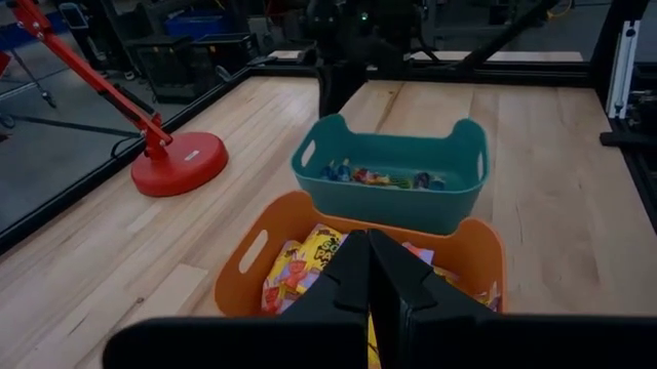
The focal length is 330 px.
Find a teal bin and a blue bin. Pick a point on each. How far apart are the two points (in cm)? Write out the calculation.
Teal bin: at (425, 210), depth ≈ 29.9 cm
Blue bin: at (197, 24), depth ≈ 301.2 cm
Offset in the image plane ≈ 199.7 cm
Depth offset = 301.2 - 29.9 = 271.3 cm
Straight-line distance = sqrt(offset in the image plane^2 + depth offset^2) = sqrt(199.7^2 + 271.3^2) = 336.9 cm
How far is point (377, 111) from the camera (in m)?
0.612
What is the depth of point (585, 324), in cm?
3.4
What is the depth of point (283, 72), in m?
0.810
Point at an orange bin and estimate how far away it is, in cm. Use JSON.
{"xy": [468, 250], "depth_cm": 28.2}
